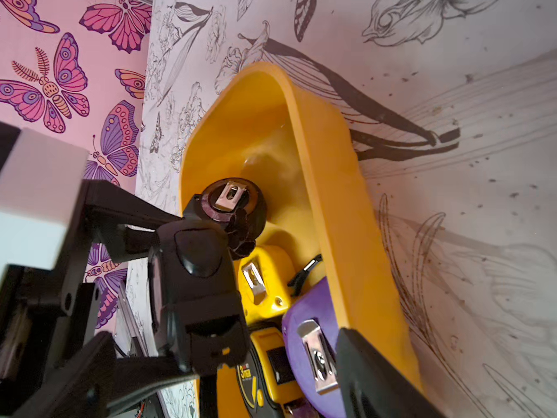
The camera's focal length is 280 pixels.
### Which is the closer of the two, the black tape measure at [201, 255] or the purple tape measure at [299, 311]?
the black tape measure

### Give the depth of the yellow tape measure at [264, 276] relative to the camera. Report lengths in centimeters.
22.4 cm

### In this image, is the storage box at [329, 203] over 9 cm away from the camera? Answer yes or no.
yes

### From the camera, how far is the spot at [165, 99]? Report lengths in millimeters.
490 mm

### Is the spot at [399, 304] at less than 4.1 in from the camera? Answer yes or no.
no

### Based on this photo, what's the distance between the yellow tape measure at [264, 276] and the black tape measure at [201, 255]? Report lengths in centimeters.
10.8 cm

